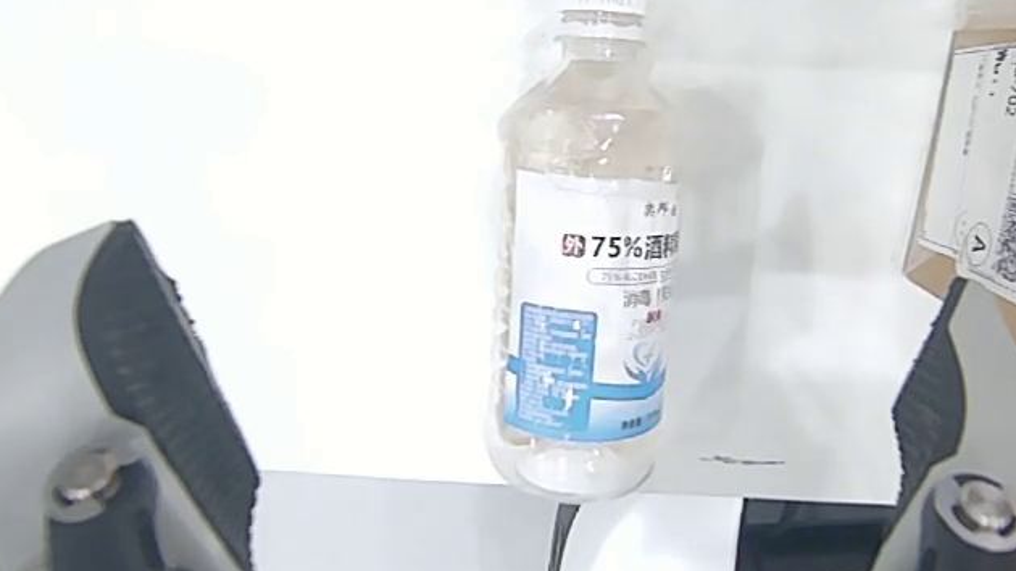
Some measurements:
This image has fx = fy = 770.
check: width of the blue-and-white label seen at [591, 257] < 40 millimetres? No
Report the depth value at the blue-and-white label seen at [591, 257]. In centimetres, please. About 24.6 centimetres
